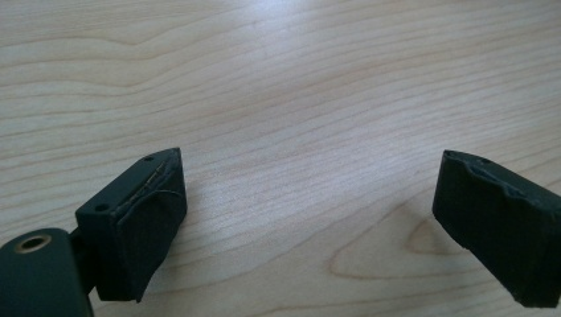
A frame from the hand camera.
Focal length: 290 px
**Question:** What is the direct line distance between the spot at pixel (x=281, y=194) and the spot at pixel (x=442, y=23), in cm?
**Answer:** 12.5 centimeters.

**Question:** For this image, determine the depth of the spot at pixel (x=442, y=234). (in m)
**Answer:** 0.099 meters.

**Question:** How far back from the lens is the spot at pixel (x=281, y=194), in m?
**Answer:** 0.103 meters.

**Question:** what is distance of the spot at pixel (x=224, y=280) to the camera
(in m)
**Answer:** 0.090 meters.

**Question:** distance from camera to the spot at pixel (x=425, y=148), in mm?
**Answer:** 114 millimeters.

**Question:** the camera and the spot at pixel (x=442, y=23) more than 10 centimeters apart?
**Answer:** Yes.

